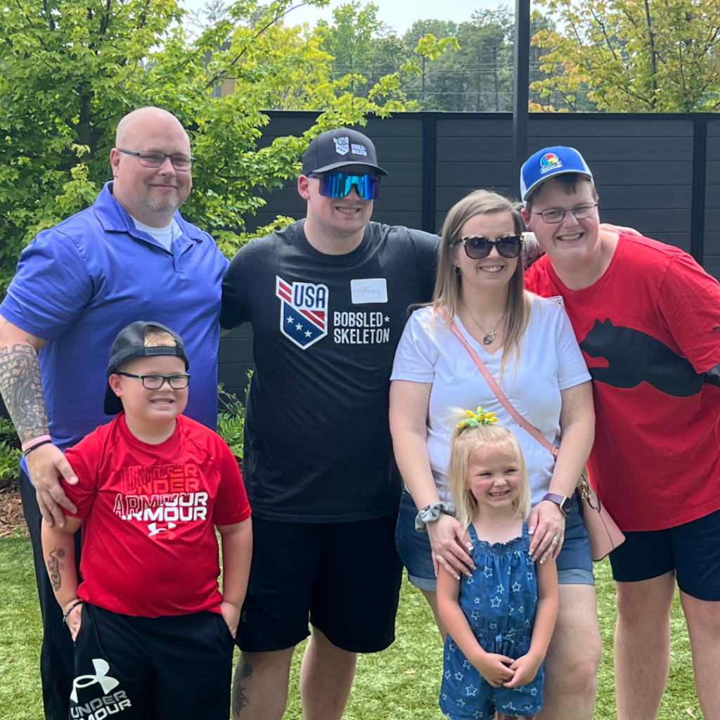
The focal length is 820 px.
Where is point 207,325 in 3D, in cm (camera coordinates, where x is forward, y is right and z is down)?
(279, -52, -12)

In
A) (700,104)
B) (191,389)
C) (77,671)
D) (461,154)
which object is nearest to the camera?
(77,671)

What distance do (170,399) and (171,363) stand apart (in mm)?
103

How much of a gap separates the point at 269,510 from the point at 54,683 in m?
0.87

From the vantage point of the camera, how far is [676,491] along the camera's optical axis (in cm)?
274

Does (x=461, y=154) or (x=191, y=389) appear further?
(x=461, y=154)

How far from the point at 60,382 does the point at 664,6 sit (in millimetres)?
14957

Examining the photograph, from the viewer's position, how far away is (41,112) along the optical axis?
20.8 ft

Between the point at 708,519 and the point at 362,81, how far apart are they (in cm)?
1124

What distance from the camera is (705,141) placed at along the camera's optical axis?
9.62 metres

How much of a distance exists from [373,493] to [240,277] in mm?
885

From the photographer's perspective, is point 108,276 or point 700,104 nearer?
point 108,276

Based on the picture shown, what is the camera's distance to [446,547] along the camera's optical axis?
7.90ft

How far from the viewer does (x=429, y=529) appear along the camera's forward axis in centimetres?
248

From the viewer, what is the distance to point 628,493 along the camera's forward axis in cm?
279

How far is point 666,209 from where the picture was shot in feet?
31.7

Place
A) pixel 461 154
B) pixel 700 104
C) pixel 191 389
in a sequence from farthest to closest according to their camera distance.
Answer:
pixel 700 104 > pixel 461 154 > pixel 191 389

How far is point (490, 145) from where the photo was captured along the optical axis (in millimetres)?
9023

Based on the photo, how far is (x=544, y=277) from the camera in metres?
2.89

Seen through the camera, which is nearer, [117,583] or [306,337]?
[117,583]

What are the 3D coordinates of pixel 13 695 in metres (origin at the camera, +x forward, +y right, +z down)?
(3.66, -1.55, 1.49)

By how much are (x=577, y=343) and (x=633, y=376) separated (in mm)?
208

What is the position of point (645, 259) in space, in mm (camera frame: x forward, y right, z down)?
(2654, 923, -326)
